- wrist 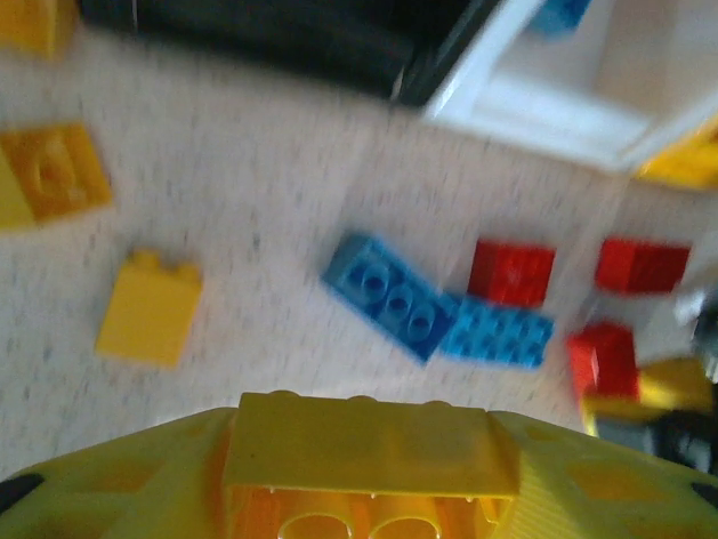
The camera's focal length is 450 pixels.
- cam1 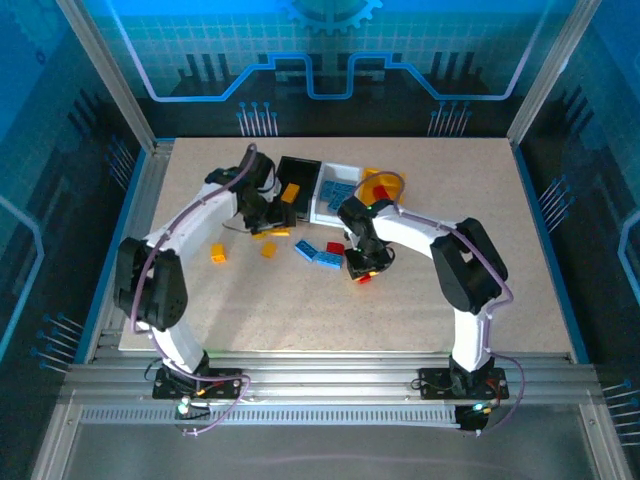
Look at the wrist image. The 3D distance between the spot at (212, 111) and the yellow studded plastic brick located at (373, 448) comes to 6 inches.
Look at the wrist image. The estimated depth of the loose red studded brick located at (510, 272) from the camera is 9 inches.
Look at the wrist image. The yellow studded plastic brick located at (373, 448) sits 3 inches from the camera.
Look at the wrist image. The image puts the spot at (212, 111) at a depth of 7 inches.
